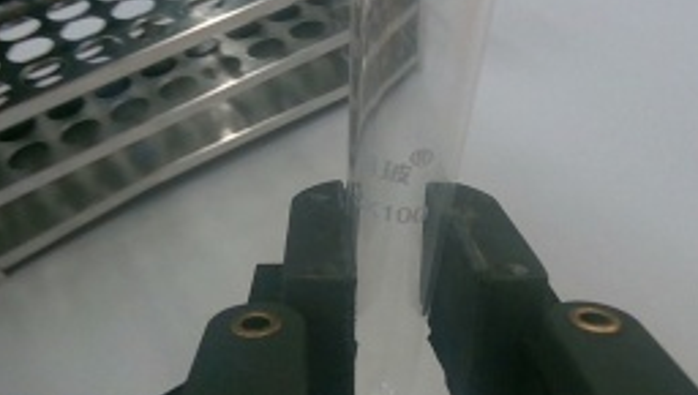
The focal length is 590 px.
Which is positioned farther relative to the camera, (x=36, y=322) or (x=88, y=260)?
(x=88, y=260)

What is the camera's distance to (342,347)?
3.03 inches

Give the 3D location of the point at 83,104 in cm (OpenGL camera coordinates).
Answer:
(-12.1, 4.2, -27.1)

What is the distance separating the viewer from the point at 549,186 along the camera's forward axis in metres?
0.258

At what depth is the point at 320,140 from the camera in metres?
0.299

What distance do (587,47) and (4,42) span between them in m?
0.288

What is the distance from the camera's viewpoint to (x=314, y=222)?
8.9 centimetres

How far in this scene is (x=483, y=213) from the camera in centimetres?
9.1

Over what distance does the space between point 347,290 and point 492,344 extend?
2.1cm

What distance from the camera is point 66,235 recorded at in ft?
0.896

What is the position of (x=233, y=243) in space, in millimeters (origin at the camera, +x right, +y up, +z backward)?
(-50, -20, -256)

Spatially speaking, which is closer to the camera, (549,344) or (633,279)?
(549,344)

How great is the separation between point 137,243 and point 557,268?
179 millimetres

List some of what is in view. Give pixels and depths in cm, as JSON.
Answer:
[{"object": "tube", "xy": [410, 118], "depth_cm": 7.2}]

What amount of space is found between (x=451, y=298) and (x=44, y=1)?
0.278 m

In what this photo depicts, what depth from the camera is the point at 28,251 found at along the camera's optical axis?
0.845 feet

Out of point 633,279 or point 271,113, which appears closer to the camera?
point 633,279

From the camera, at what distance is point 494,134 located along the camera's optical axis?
0.940ft
